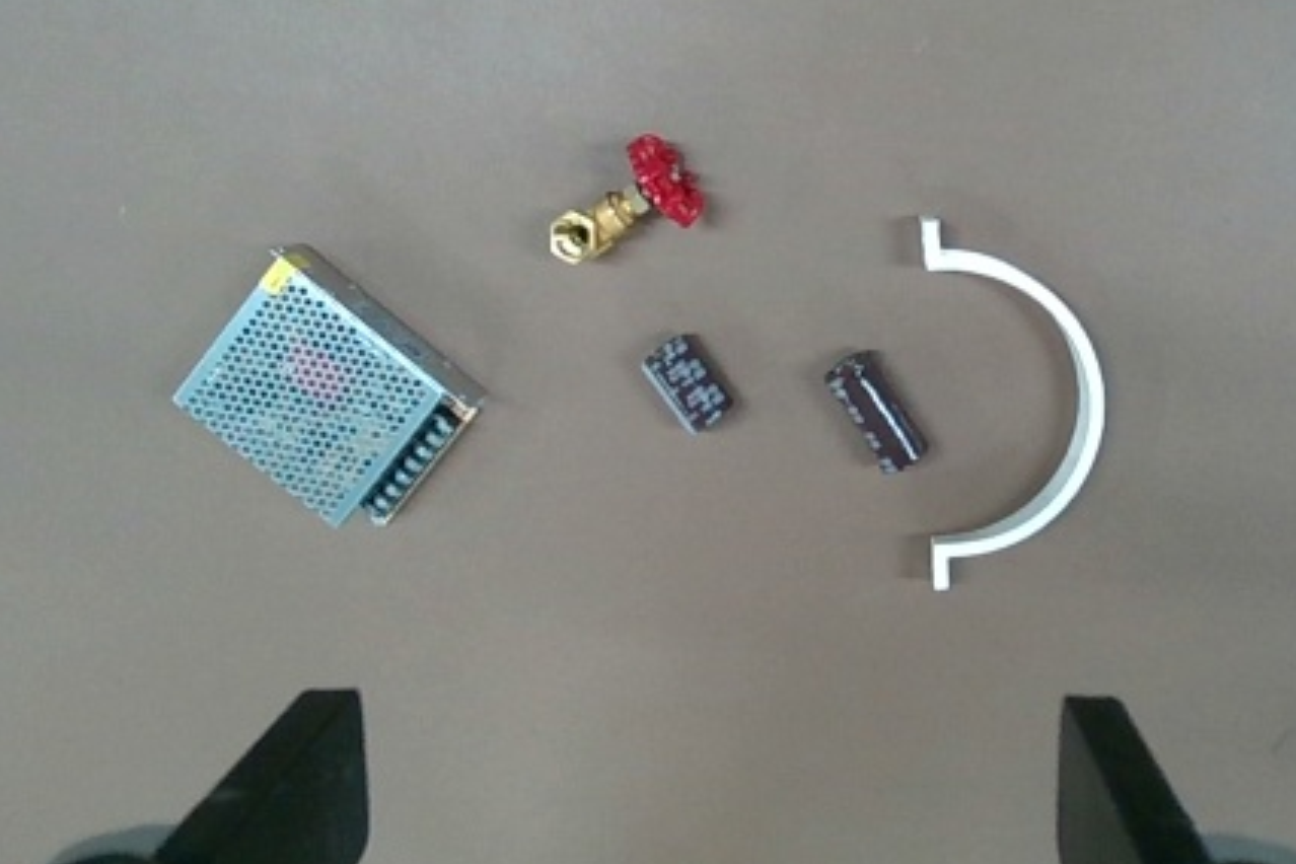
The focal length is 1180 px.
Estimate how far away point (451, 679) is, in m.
0.67
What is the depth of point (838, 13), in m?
0.61
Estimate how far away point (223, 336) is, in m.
0.61
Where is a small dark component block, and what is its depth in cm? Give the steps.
Position in the image: (689, 381)
Opposite edges: (660, 343), (720, 423)
Span in the image = sqrt((720 - 660)**2 + (423 - 343)**2) = 100 px
Physical span ~ 5.2 cm
Distance from the camera = focal length * physical span / span in the image = 1180 * 5.2 / 100 = 61.4 cm
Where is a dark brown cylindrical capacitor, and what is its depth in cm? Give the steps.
Position in the image: (874, 409)
Opposite edges: (844, 358), (907, 466)
Span in the image = sqrt((907 - 844)**2 + (466 - 358)**2) = 125 px
Physical span ~ 6.6 cm
Distance from the camera = focal length * physical span / span in the image = 1180 * 6.6 / 125 = 62.3 cm
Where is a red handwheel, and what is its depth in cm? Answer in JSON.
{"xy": [682, 199], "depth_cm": 58.8}
